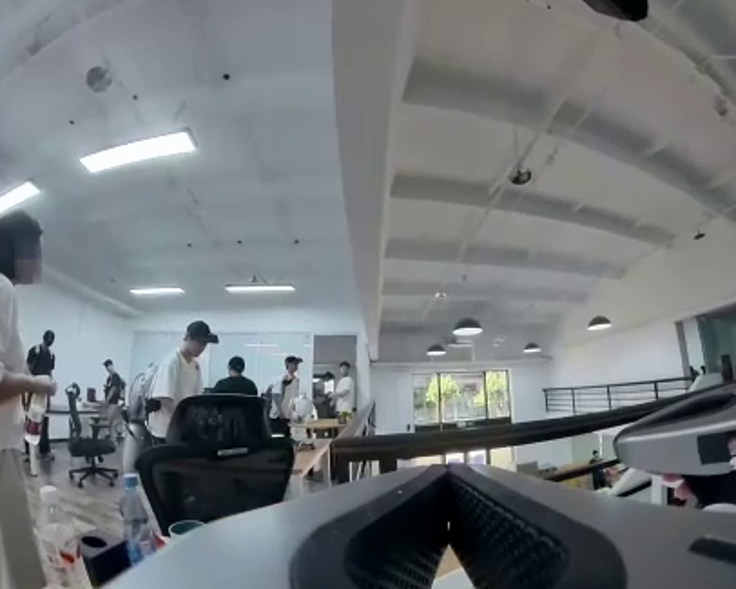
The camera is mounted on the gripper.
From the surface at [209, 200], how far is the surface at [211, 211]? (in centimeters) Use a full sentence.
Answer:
Taking depth into account, the surface at [209, 200] and the surface at [211, 211] are 25.4 centimeters apart.
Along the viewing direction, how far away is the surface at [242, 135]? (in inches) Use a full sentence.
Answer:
The depth of the surface at [242, 135] is 108.3 inches.
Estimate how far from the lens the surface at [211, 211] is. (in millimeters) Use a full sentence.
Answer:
The surface at [211, 211] has a depth from the camera of 3912 millimeters.
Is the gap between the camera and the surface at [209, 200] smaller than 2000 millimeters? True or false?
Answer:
false
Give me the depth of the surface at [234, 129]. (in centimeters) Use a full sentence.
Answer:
The surface at [234, 129] is at a depth of 268.3 centimeters.
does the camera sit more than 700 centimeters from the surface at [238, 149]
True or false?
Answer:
false
